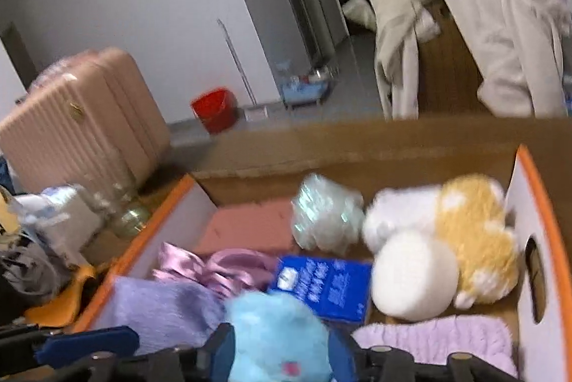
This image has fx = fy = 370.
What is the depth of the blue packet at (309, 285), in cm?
27.1
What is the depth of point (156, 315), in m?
0.257
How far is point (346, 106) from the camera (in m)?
2.457
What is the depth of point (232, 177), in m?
0.371
